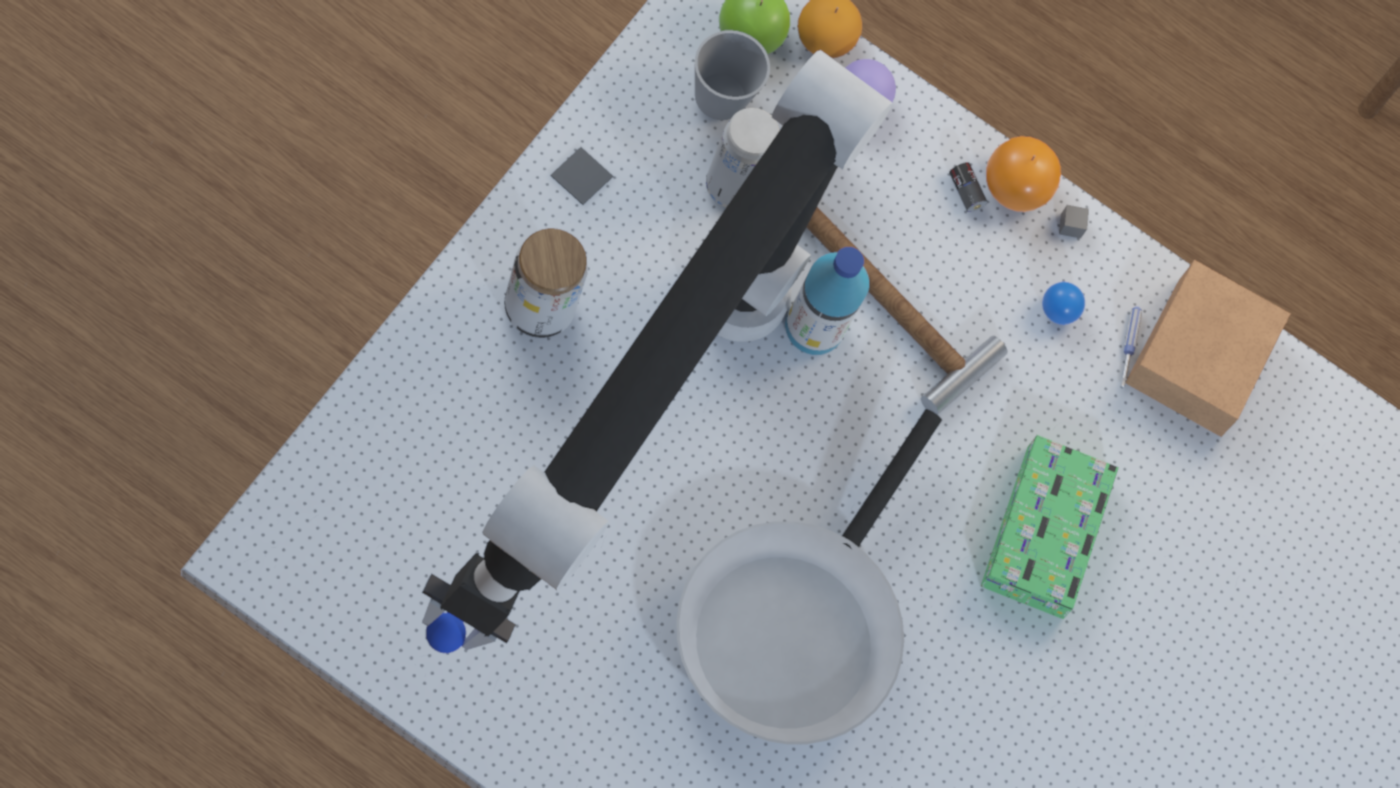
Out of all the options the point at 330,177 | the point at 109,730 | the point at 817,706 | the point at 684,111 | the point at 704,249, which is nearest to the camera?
the point at 704,249

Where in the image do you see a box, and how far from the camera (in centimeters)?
(1208, 348), 330.5 centimeters

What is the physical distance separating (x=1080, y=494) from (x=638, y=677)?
1.697 feet

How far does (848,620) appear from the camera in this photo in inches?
125.49

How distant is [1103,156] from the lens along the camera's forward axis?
170.96 inches

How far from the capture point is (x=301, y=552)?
312.3 centimetres

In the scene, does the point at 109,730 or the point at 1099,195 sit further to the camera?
the point at 1099,195

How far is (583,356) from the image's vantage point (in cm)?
324.8

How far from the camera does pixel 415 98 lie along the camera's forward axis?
420.2cm

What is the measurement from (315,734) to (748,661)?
35.87 inches

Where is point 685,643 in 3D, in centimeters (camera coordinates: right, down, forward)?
(-1.5, 25.7, 312.1)

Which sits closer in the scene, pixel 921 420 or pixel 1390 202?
pixel 921 420

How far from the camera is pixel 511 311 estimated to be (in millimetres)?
3219

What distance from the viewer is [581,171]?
10.892 ft

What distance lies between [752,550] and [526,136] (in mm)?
1189

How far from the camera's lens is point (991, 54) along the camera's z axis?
4.371 meters

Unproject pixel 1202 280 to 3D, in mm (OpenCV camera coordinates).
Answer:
(553, -125, 3332)

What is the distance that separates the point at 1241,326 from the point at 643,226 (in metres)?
0.665
